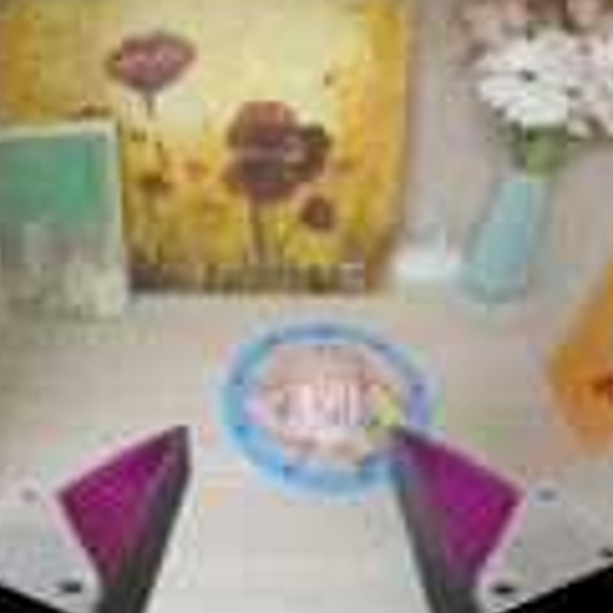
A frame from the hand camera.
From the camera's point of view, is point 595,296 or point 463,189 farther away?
Point 463,189.
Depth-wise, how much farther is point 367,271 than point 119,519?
~18.4 inches.
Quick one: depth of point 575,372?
~17.7 inches.
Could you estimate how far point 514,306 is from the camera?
~23.6 inches.
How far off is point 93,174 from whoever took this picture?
~17.1 inches.
